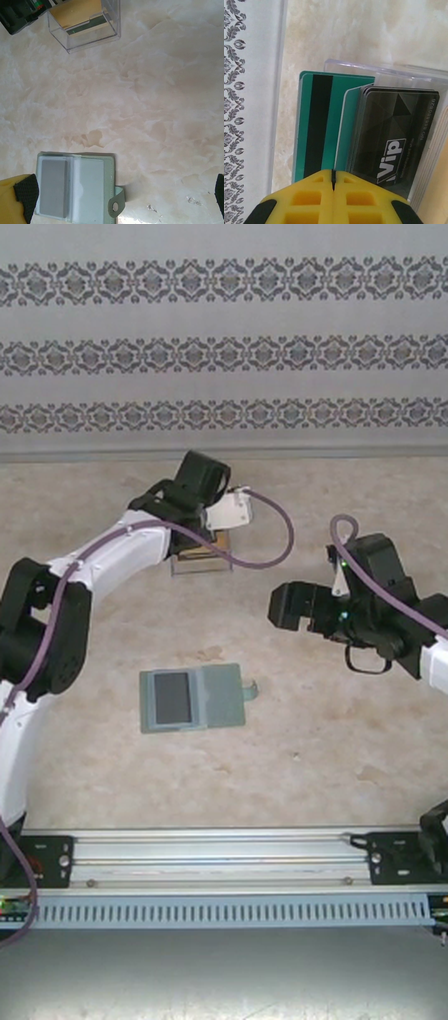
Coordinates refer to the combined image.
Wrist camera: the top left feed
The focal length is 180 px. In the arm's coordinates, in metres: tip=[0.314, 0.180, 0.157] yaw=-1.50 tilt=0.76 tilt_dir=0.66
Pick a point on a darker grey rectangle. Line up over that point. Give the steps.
Darker grey rectangle: pixel (53, 187)
Going straight down, the gripper lands at: (182, 159)
Error right in the picture ≈ -0.201 m
Error up in the picture ≈ -0.050 m
Picture right, in the arm's axes = (cos(yaw), sin(yaw)) = (cos(-1.50), sin(-1.50)) = (0.071, -0.997)
Picture up, in the arm's axes = (-sin(yaw), cos(yaw)) = (0.997, 0.071)
Move = error right · picture right + error up · picture up = -0.201 · (0.071, -0.997) + (-0.050) · (0.997, 0.071) = (-0.064, 0.197) m
Goal = tip + move = (0.314, 0.180) + (-0.064, 0.197) = (0.250, 0.377) m
Length of the move = √((-0.064)² + 0.197²) = 0.207 m
Already lined up (within 0.02 m)? 0.207 ≥ 0.02, so no
